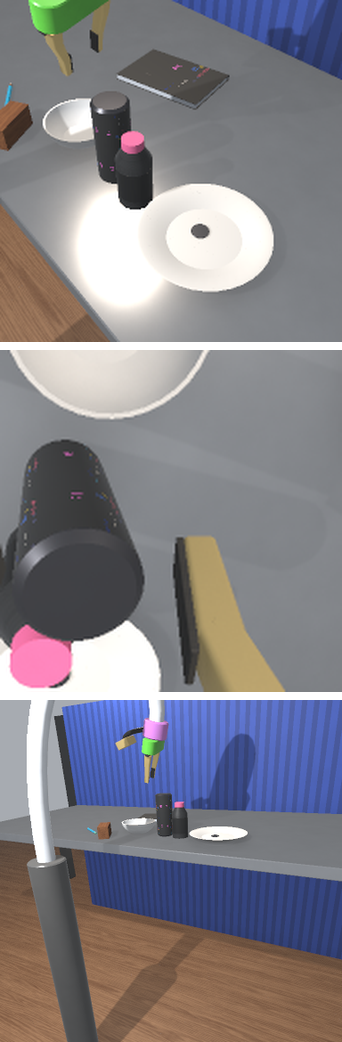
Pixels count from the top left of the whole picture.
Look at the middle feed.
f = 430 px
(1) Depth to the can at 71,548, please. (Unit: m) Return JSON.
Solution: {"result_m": 0.159}
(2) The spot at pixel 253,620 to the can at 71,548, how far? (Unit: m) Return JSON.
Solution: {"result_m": 0.262}
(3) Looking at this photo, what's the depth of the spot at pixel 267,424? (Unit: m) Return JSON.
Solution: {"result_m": 0.310}
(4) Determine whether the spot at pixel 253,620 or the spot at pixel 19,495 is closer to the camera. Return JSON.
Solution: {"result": "spot at pixel 19,495"}
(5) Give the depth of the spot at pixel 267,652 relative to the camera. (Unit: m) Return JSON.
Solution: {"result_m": 0.410}
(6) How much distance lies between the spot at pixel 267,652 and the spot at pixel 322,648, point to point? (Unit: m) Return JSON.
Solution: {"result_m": 0.055}
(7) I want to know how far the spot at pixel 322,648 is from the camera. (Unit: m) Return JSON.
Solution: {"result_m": 0.427}
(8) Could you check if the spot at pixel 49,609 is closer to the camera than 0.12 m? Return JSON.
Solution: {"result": false}
